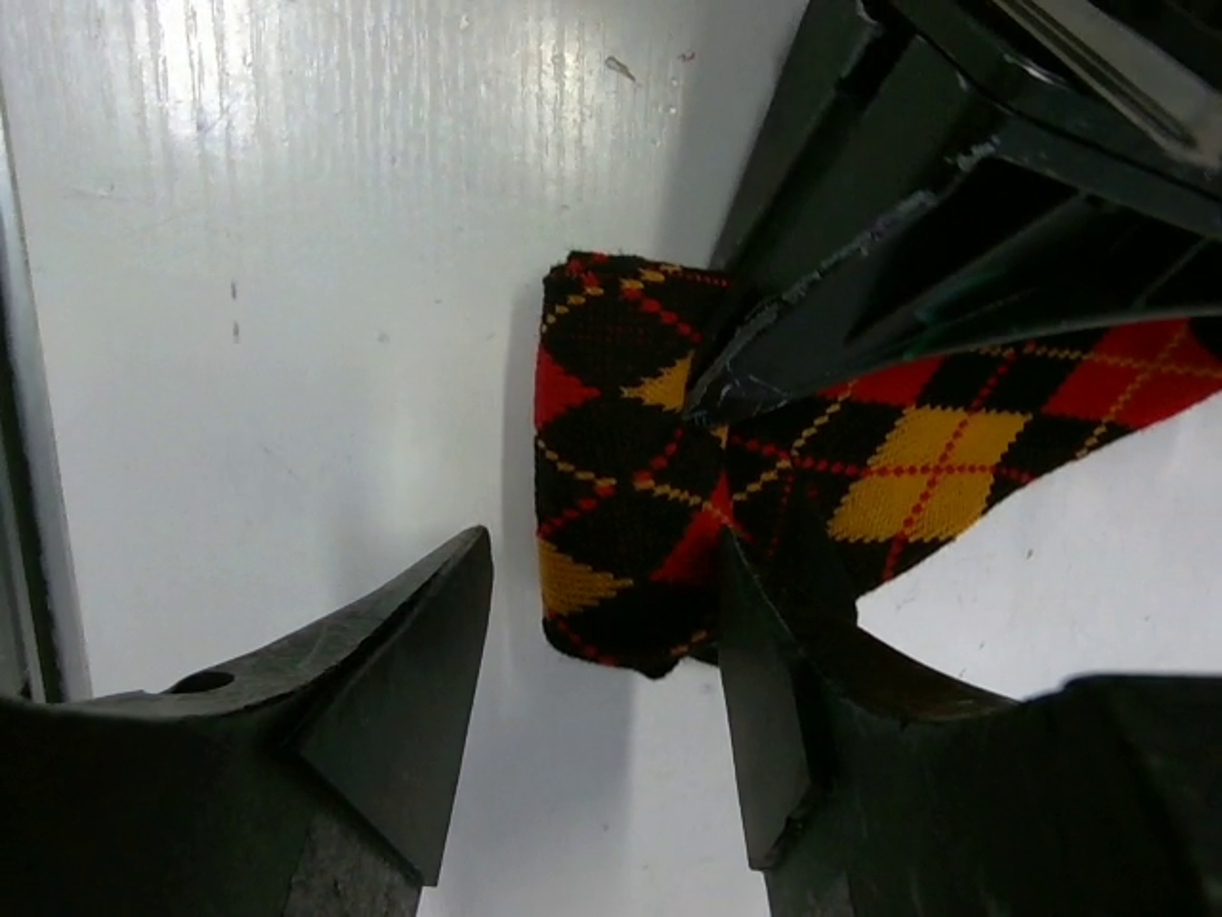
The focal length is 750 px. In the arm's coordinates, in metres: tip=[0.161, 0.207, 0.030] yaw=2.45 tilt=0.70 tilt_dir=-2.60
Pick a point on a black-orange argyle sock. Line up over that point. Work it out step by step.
Black-orange argyle sock: pixel (902, 453)
Going straight down, the gripper lands at: (596, 543)
Gap right in the picture ~ 0.079 m
Gap up in the picture ~ 0.011 m
Picture right, in the arm's axes = (cos(yaw), sin(yaw)) = (cos(2.45), sin(2.45)) = (-0.770, 0.638)
Picture up, in the arm's axes = (-sin(yaw), cos(yaw)) = (-0.638, -0.770)
Move = gap right * picture right + gap up * picture up = 0.079 * (-0.770, 0.638) + 0.011 * (-0.638, -0.770) = (-0.068, 0.042) m
Goal = tip + move = (0.161, 0.207) + (-0.068, 0.042) = (0.093, 0.249) m
Length of the move = sqrt((-0.068)**2 + 0.042**2) = 0.080 m
Lined up to begin with (within 0.02 m)? 0.080 >= 0.02, so no
